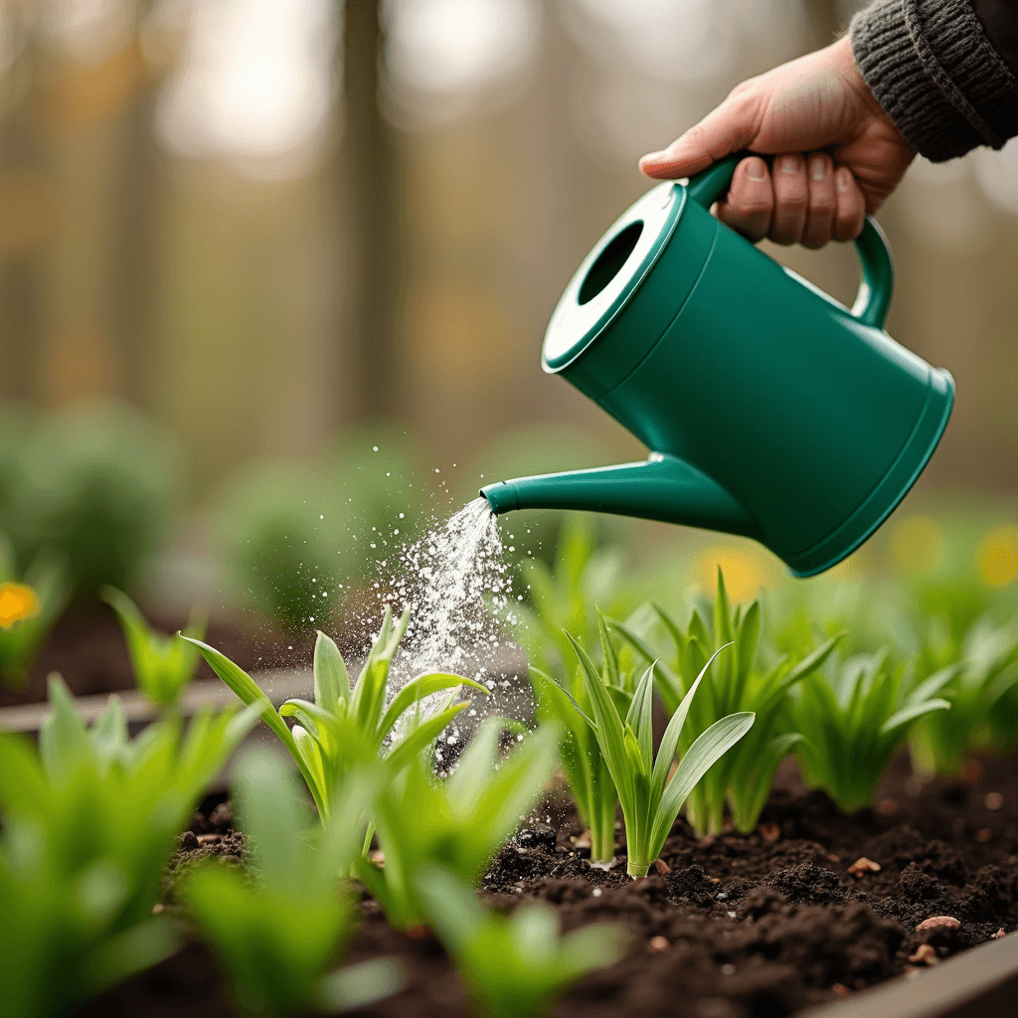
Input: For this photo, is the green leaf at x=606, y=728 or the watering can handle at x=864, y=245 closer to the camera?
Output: green leaf
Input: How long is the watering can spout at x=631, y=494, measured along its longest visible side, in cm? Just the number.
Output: 14.4
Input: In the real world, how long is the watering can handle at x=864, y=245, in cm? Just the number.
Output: 12.6
